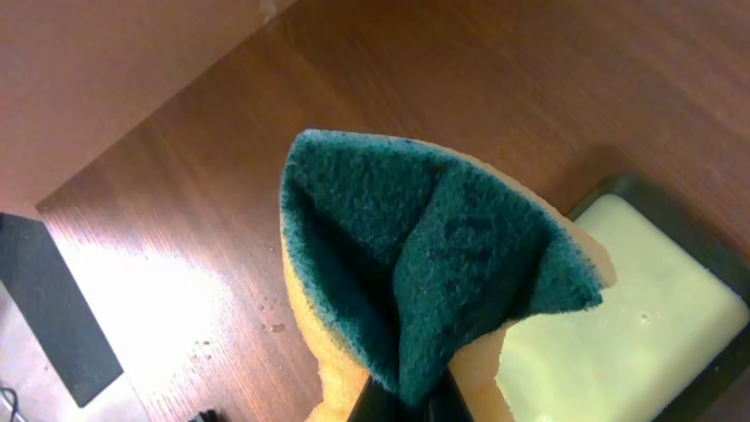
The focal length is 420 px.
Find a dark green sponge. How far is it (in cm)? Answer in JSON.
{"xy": [433, 258], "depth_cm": 8.5}
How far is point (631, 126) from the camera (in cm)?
44.9
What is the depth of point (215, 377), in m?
0.436
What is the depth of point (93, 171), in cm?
52.4
